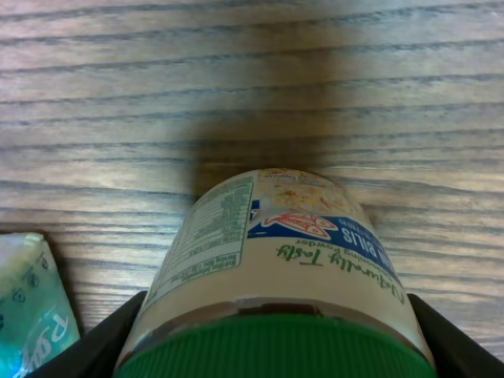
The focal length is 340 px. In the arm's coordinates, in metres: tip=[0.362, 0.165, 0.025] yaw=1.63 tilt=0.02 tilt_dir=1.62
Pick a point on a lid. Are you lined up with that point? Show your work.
Lid: at (277, 345)
Where the gripper would land: (286, 248)
Gap right in the picture ≈ -0.002 m
Gap up in the picture ≈ 0.026 m, ignoring height (the point only appears below the landing spot because of the viewpoint)
Picture right, in the arm's axes = (cos(yaw), sin(yaw)) = (cos(1.63), sin(1.63)) = (-0.059, 0.998)
Picture up, in the arm's axes = (-sin(yaw), cos(yaw)) = (-0.998, -0.059)
Move = gap right × picture right + gap up × picture up = -0.002 × (-0.059, 0.998) + 0.026 × (-0.998, -0.059) = (-0.026, -0.004) m
Target = tip + move = (0.362, 0.165) + (-0.026, -0.004) = (0.336, 0.161) m
Length of the move = √((-0.026)² + (-0.004)²) = 0.026 m
Lined up (within 0.02 m)? 0.026 ≥ 0.02, so no
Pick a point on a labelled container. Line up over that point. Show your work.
Labelled container: at (275, 302)
Where the gripper would land: (286, 248)
Gap right in the picture ≈ -0.002 m
Gap up in the picture ≈ 0.028 m, ignoring height (the point only appears below the landing spot because of the viewpoint)
Picture right, in the arm's axes = (cos(yaw), sin(yaw)) = (cos(1.63), sin(1.63)) = (-0.059, 0.998)
Picture up, in the arm's axes = (-sin(yaw), cos(yaw)) = (-0.998, -0.059)
Move = gap right × picture right + gap up × picture up = -0.002 × (-0.059, 0.998) + 0.028 × (-0.998, -0.059) = (-0.028, -0.004) m
Target = tip + move = (0.362, 0.165) + (-0.028, -0.004) = (0.334, 0.161) m
Length of the move = √((-0.028)² + (-0.004)²) = 0.028 m
Lined up already (within 0.02 m)? 0.028 ≥ 0.02, so no
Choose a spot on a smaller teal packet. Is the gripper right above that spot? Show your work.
Smaller teal packet: at (16, 329)
Where the gripper would land: (286, 248)
Gap right in the picture ≈ -0.081 m
Gap up in the picture ≈ -0.009 m
Picture right, in the arm's axes = (cos(yaw), sin(yaw)) = (cos(1.63), sin(1.63)) = (-0.059, 0.998)
Picture up, in the arm's axes = (-sin(yaw), cos(yaw)) = (-0.998, -0.059)
Move = gap right × picture right + gap up × picture up = -0.081 × (-0.059, 0.998) + (-0.009) × (-0.998, -0.059) = (0.014, -0.080) m
Target = tip + move = (0.362, 0.165) + (0.014, -0.080) = (0.376, 0.085) m
Length of the move = √(0.014² + (-0.080)²) = 0.081 m
Lined up (within 0.02 m)? 0.081 ≥ 0.02, so no
